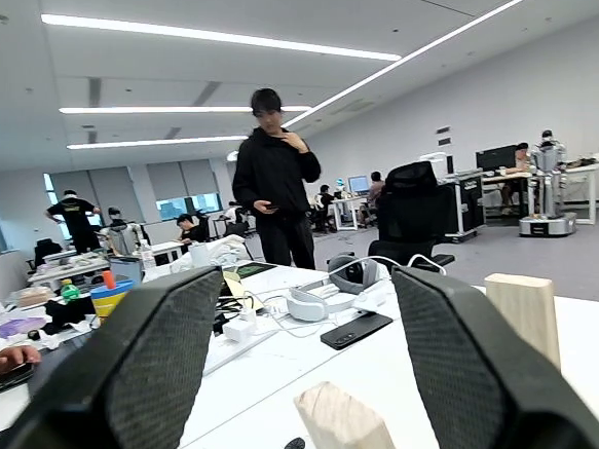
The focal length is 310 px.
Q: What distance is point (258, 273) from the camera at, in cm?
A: 136.4 centimeters
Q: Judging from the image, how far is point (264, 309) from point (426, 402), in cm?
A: 88.2 centimeters
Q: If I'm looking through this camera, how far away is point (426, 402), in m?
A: 0.077 meters
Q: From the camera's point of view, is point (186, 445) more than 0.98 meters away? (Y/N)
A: N
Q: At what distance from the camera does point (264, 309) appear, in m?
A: 0.921 meters
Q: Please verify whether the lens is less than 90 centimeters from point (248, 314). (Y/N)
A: Y
